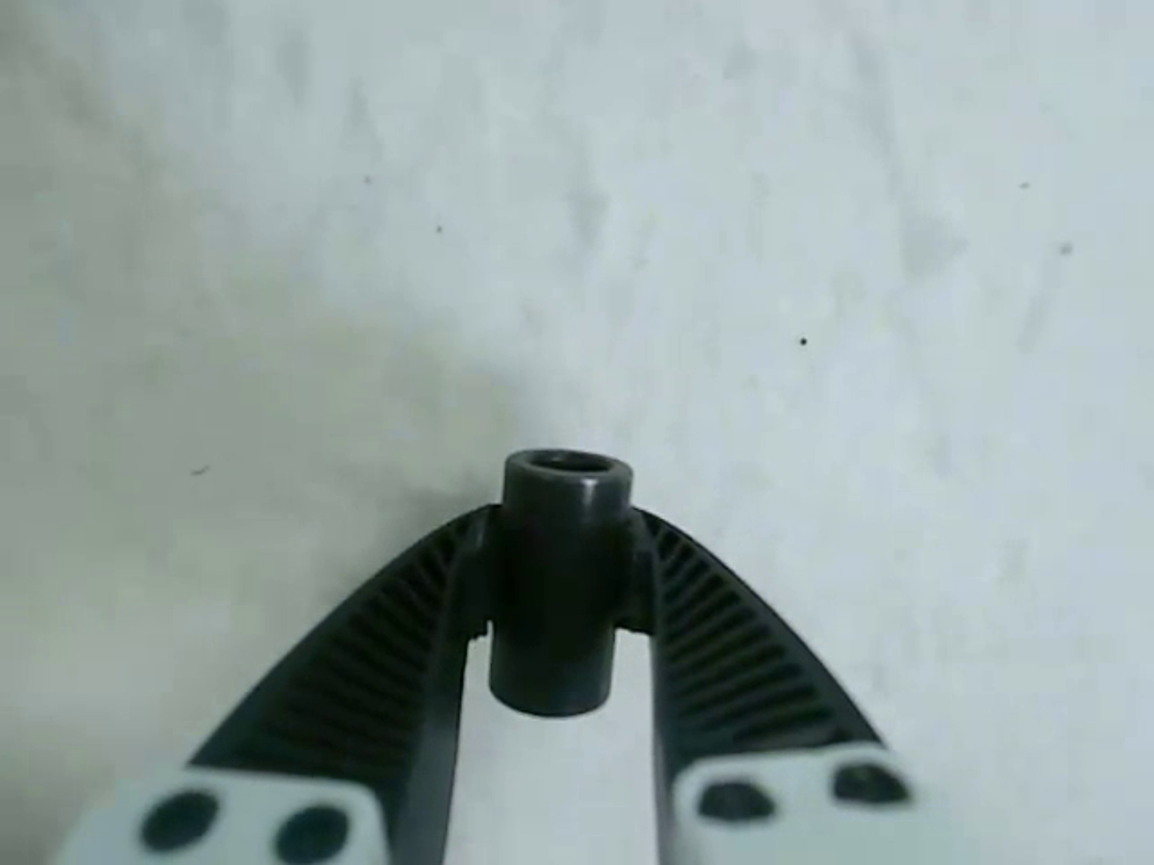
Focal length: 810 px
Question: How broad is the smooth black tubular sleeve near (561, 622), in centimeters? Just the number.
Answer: 1.9

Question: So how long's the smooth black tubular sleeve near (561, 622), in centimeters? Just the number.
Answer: 4.0

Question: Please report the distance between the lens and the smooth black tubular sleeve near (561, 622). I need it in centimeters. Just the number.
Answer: 12.0

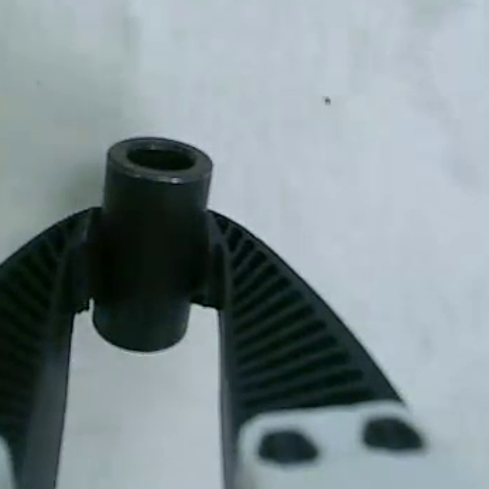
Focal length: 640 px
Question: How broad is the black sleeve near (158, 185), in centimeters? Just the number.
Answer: 2.3

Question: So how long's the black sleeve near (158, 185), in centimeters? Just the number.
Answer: 4.2

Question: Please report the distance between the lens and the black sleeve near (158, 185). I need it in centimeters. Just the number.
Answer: 11.2

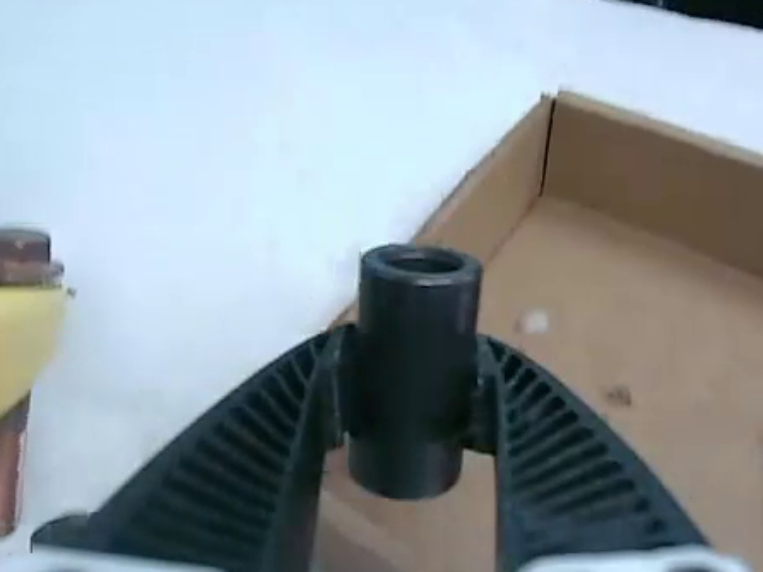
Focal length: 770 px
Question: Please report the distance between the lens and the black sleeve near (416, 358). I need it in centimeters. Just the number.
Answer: 11.7

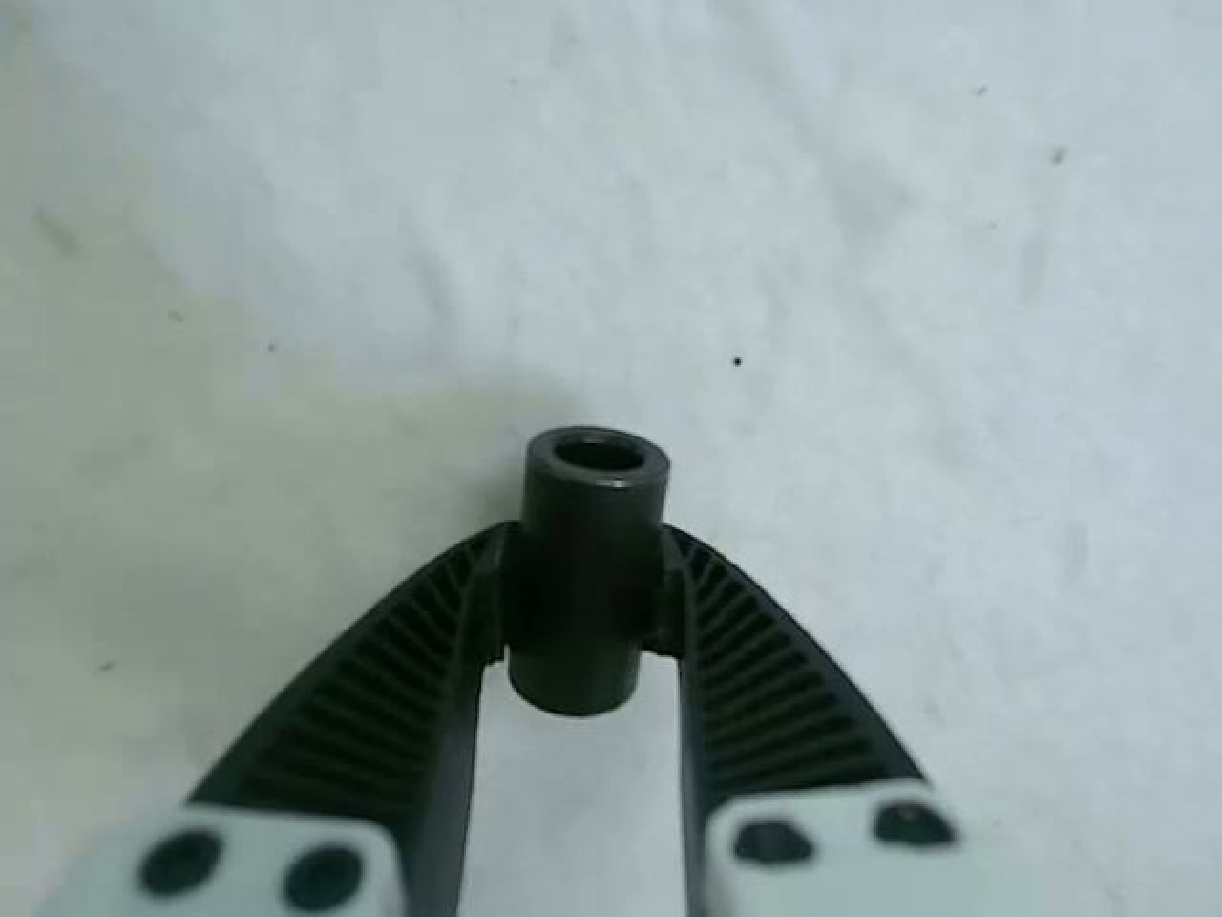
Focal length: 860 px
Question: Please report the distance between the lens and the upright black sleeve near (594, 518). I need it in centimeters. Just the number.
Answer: 11.1

